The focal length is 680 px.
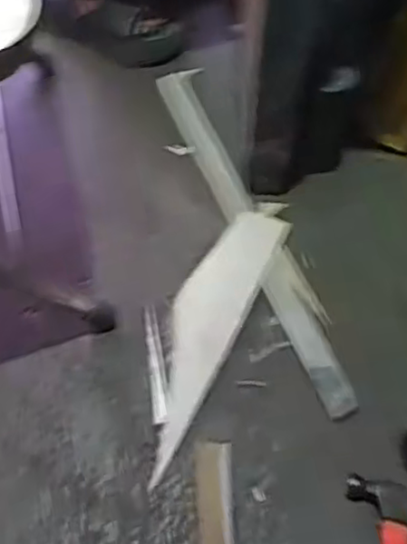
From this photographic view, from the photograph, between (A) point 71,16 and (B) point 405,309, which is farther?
(A) point 71,16

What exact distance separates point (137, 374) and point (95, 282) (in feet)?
0.378

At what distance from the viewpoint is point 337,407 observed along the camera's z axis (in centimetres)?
76.7

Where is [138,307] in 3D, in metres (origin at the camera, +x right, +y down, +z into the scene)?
(-0.077, 0.037, 0.803)

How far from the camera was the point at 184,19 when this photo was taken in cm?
94.7

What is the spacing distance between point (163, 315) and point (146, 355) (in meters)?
0.049

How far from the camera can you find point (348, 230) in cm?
86.8

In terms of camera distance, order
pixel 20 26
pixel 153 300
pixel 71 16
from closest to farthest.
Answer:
pixel 20 26 → pixel 153 300 → pixel 71 16

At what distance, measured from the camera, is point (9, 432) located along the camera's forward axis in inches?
29.18

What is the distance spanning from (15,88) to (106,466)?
0.516m

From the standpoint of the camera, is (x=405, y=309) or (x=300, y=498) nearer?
(x=300, y=498)

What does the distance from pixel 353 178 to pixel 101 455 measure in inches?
17.15

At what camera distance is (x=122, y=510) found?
0.724 metres

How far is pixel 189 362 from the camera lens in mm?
782

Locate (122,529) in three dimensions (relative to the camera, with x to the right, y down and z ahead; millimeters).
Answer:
(-82, 239, 719)

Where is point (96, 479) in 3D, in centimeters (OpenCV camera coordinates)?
(-11.0, 20.0, 73.2)

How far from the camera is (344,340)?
2.849 feet

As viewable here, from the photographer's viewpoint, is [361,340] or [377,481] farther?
[361,340]

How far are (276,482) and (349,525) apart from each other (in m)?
0.075

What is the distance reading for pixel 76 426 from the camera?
0.749m

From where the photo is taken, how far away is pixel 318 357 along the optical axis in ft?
2.576

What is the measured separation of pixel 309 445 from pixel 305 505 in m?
0.054

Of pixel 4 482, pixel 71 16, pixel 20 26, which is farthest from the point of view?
pixel 71 16
